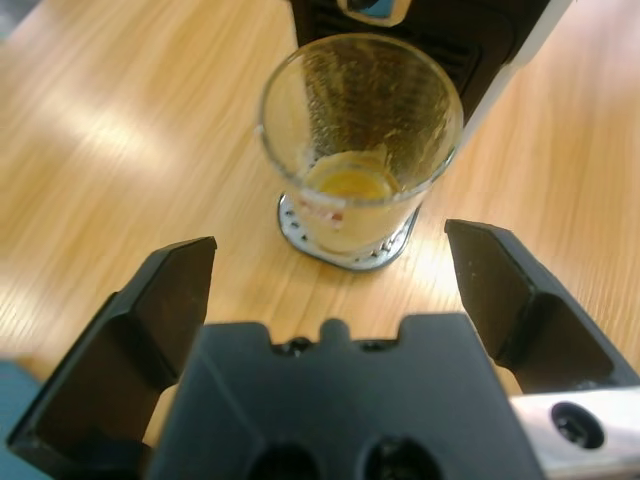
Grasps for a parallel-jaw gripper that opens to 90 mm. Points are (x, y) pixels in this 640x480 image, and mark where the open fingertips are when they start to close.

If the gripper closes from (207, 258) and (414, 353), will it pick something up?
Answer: No

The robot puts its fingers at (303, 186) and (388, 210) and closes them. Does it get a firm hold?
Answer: No

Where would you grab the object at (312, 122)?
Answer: [[269, 193], [428, 213]]

